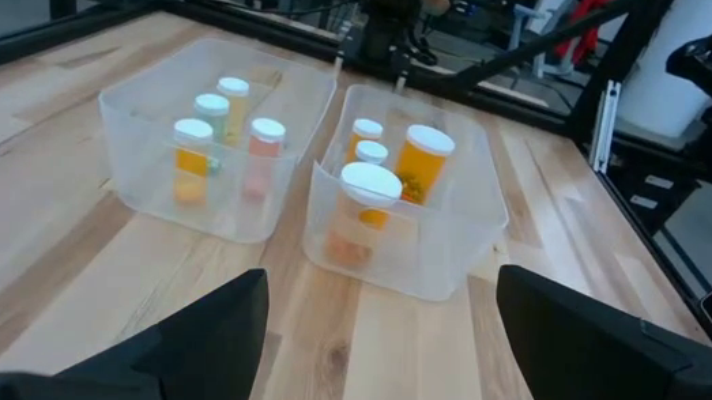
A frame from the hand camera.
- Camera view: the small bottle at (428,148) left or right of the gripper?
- right
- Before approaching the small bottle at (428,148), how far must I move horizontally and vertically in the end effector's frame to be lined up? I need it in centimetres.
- right 6.7 centimetres / down 2.8 centimetres
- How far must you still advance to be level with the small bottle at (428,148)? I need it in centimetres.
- 29.3 centimetres
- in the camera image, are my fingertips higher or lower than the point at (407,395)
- higher
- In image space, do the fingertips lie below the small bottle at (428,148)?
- yes
